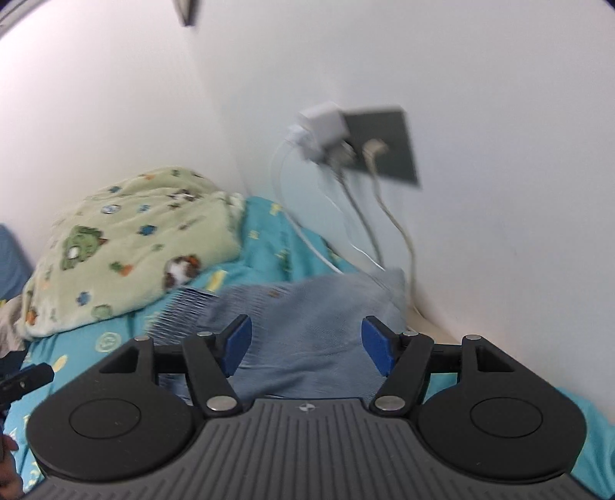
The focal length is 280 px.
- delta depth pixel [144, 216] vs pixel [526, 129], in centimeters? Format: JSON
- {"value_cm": 65.4}
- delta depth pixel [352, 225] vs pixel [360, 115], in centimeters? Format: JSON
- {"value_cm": 17.3}
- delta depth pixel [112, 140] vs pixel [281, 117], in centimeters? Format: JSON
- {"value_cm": 48.8}
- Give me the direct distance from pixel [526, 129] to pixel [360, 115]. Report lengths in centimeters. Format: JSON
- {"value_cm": 20.2}
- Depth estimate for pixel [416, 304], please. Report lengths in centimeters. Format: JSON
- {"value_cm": 40.1}
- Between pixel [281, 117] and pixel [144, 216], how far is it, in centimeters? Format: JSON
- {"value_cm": 56.1}
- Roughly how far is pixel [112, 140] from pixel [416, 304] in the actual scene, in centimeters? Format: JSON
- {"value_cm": 134.9}
